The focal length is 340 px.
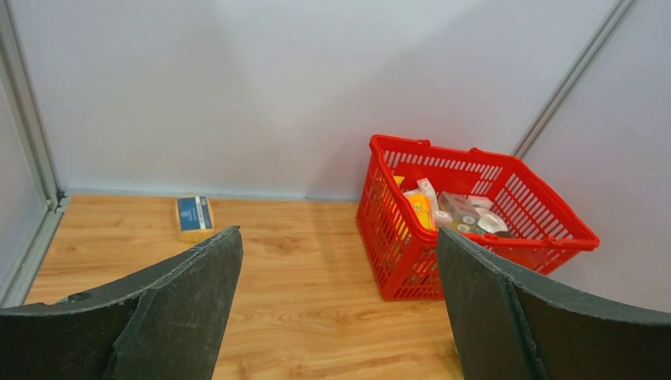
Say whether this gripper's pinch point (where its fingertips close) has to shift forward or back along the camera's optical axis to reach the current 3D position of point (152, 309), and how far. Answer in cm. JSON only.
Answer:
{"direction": "back", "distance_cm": 7.2}

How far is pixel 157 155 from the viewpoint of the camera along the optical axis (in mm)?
745

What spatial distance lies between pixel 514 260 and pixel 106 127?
864 millimetres

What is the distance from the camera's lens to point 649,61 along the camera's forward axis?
0.760 m

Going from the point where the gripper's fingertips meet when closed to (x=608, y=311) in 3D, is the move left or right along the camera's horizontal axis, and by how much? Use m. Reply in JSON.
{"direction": "right", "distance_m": 0.054}

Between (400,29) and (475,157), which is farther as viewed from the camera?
(475,157)

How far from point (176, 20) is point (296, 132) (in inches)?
12.62

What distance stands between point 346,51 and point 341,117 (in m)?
0.154

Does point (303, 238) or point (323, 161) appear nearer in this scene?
point (303, 238)

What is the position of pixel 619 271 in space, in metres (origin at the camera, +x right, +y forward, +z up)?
(0.655, 0.798, -0.186)

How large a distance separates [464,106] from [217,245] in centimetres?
88.7

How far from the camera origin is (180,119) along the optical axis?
70.9cm

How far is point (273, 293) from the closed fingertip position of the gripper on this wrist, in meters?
0.563

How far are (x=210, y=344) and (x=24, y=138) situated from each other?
0.751 meters

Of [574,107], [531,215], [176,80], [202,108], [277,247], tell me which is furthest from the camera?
[574,107]

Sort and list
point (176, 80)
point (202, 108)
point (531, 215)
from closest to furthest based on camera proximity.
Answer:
point (176, 80)
point (202, 108)
point (531, 215)

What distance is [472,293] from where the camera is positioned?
0.353ft

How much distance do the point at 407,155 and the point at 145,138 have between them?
0.582m

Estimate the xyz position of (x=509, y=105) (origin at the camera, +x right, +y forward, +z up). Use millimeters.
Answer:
(457, 927, 239)

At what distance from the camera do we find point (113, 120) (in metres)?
0.673

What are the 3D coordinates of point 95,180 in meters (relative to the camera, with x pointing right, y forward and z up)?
(-0.540, 0.742, 0.029)

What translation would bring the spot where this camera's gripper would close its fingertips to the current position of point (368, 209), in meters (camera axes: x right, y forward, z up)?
(0.063, 0.647, -0.020)

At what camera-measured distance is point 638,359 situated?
0.051 meters

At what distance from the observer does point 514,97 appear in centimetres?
91.3

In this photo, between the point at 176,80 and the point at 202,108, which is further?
the point at 202,108

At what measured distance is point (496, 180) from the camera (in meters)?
0.938

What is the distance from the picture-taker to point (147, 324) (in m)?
0.075
